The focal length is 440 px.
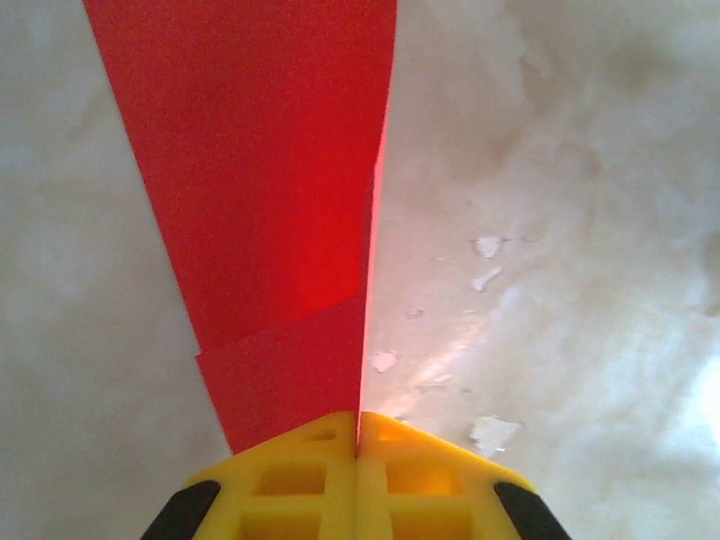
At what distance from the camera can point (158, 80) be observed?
11.0cm

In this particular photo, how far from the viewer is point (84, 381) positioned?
0.107 metres

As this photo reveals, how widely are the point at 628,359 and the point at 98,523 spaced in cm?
16.3

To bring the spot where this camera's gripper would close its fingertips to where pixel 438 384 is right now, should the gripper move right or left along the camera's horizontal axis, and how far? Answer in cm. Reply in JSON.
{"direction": "right", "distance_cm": 2.4}

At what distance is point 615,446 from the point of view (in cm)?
14.5

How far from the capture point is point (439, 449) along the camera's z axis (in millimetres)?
73

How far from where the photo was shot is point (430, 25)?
131mm

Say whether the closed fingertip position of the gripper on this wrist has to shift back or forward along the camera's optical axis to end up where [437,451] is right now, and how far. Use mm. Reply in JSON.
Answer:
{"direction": "back", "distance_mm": 21}

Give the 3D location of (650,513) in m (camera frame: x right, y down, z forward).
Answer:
(0.101, 0.081, 0.149)

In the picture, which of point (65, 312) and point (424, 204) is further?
point (424, 204)

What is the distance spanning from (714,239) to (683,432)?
70mm

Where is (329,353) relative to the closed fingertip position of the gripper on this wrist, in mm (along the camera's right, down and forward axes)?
(-7, -13, 23)

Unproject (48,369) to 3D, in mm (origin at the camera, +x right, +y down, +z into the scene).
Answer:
(-73, 23, 105)

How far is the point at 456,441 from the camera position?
13.1 cm

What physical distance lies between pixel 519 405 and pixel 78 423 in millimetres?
122

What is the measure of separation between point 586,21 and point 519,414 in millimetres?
130

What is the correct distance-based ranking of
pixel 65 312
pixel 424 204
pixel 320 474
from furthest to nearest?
pixel 424 204 > pixel 65 312 > pixel 320 474

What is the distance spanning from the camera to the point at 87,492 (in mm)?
107

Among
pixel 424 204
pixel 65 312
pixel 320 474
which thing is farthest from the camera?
pixel 424 204

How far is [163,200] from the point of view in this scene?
0.362 feet

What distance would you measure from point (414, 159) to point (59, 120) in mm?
93

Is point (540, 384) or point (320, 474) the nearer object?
point (320, 474)

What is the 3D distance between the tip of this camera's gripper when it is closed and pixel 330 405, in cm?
2.4

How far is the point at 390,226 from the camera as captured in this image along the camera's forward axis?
0.127 meters

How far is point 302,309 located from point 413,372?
3.9 cm

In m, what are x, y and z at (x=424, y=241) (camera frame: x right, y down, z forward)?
(0.021, -0.009, 0.130)

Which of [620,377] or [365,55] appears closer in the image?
[365,55]
